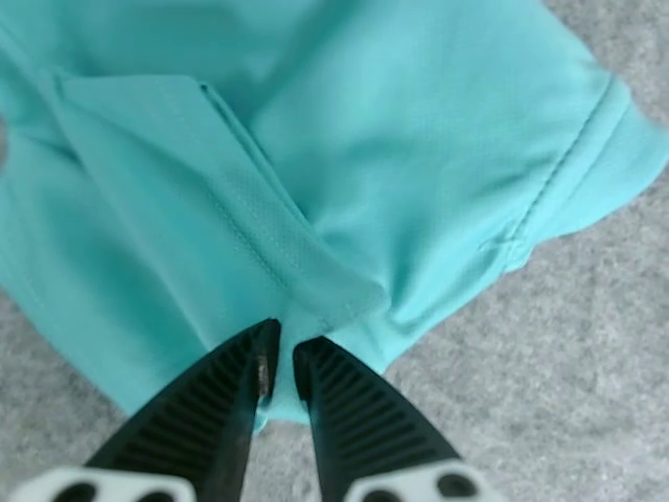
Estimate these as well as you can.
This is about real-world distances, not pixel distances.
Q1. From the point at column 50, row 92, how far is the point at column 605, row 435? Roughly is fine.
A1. About 226mm.

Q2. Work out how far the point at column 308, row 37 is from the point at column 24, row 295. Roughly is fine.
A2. About 127mm.

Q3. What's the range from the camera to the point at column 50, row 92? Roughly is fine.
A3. About 148mm.

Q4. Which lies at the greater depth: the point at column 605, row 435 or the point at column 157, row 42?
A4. The point at column 605, row 435.

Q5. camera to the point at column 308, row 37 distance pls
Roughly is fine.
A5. About 144mm.

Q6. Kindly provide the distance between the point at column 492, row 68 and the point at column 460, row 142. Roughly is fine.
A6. About 24mm.

